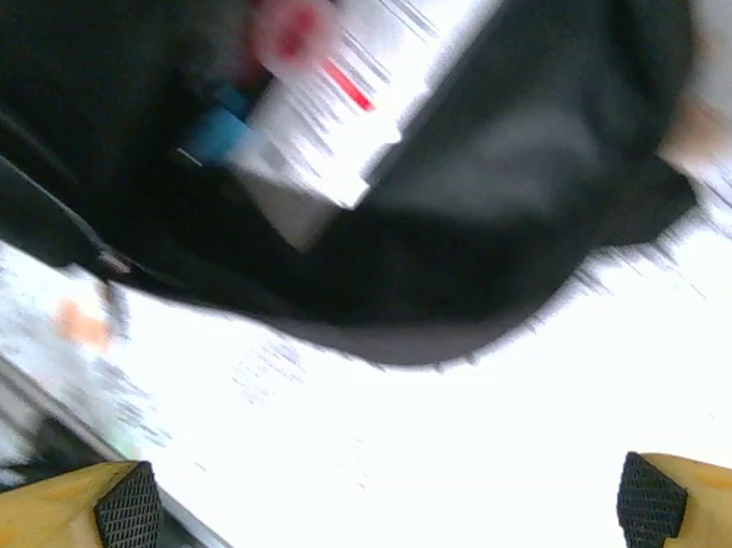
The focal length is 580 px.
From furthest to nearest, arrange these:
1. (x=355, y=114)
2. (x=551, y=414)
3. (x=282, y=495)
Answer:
1. (x=282, y=495)
2. (x=355, y=114)
3. (x=551, y=414)

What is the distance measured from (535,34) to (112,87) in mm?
196

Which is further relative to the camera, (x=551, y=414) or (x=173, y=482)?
(x=173, y=482)

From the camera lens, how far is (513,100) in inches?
10.75

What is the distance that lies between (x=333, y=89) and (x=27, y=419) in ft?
1.352

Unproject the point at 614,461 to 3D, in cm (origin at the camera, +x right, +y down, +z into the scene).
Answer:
(11.4, 8.6, 26.0)

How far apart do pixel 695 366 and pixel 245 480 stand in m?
0.274

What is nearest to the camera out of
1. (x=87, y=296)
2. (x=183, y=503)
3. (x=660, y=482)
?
(x=660, y=482)

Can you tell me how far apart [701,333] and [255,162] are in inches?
10.17

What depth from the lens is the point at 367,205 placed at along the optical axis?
31.6 cm

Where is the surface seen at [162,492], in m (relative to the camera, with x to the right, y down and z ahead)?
(-0.146, 0.157, 0.416)

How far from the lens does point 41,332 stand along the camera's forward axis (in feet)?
1.669

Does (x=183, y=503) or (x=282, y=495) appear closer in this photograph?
(x=282, y=495)

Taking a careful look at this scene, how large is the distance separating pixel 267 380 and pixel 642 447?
221 mm

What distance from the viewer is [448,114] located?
0.950ft

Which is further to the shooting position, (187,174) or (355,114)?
(187,174)

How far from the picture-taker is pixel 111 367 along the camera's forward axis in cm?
45.5

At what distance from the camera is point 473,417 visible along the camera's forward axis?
0.297 metres

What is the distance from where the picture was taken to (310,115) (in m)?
0.330

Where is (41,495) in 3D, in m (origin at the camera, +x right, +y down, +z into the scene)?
(-0.044, 0.030, 0.079)

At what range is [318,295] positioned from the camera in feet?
1.084

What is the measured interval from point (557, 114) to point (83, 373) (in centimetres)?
41.2

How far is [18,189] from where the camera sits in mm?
214
